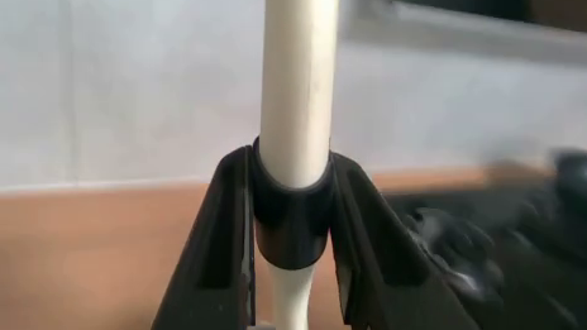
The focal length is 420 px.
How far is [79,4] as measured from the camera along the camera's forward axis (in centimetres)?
49.6

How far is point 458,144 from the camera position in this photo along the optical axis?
104.5 centimetres

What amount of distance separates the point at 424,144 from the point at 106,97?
70.0 cm

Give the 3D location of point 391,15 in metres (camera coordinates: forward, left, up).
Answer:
(0.693, -0.156, 0.241)

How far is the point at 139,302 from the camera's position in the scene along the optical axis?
1.747 feet

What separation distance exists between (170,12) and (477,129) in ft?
2.58

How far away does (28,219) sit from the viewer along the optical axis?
1.914ft

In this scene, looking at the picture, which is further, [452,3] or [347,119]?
[347,119]

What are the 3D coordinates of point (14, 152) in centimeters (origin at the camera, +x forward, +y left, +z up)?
(57.8, 41.4, 2.0)

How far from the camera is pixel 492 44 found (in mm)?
844

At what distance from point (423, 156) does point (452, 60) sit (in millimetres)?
259

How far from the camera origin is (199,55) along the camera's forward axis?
0.60m

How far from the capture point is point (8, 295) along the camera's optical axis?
0.48 m

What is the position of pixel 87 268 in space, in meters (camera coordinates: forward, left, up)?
(0.549, 0.288, -0.145)

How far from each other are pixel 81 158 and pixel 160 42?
0.23m

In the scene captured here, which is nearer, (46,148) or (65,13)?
(65,13)

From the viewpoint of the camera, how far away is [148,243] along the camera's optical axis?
622 mm

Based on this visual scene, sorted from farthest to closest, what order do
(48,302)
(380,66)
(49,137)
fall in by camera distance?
(380,66)
(49,137)
(48,302)

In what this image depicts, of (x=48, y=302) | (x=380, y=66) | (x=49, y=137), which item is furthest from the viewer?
(x=380, y=66)

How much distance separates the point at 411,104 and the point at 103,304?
676 mm

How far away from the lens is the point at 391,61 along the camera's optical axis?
76.8 cm

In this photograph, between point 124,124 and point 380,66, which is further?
point 380,66

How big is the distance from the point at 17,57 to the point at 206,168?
0.35 meters
